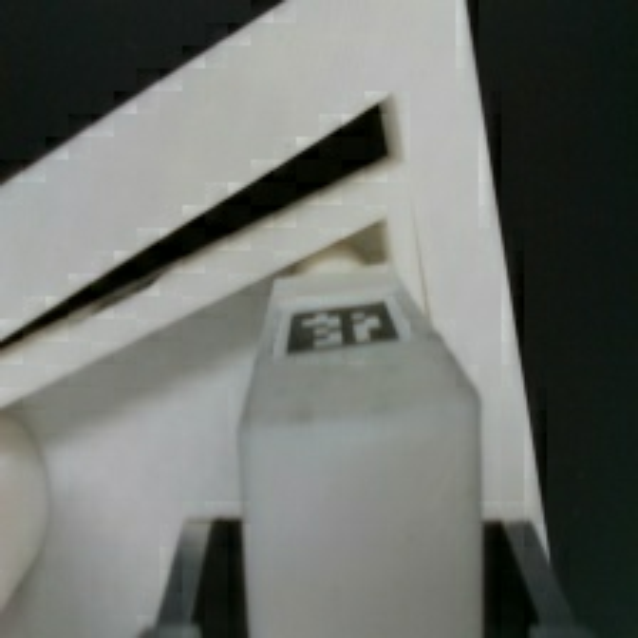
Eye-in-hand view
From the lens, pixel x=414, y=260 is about 119 mm away.
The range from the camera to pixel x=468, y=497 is 63 mm.
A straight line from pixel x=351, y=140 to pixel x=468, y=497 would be 90 mm long.
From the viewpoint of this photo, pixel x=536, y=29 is 138 mm away.
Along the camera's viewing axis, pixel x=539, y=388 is 152 mm out.
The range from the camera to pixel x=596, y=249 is 147 mm.
